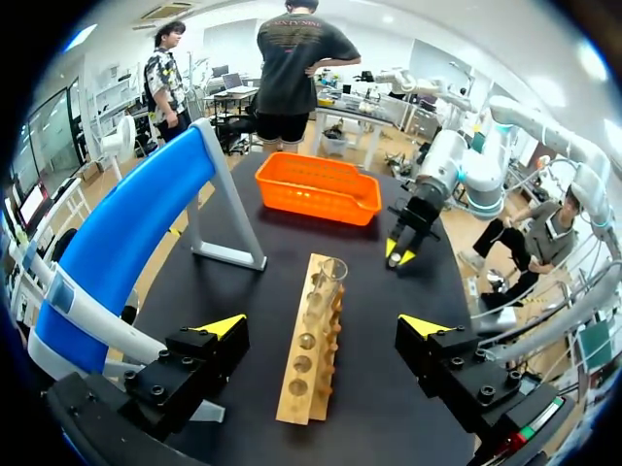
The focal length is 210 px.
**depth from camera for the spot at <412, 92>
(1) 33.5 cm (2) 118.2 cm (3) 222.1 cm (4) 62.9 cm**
2

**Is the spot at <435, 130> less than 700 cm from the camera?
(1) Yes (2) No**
1

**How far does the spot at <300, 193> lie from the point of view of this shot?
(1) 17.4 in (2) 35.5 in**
1

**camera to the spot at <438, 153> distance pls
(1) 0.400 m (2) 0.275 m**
1

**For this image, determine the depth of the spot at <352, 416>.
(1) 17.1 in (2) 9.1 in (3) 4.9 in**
2

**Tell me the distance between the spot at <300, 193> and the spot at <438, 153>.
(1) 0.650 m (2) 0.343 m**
2

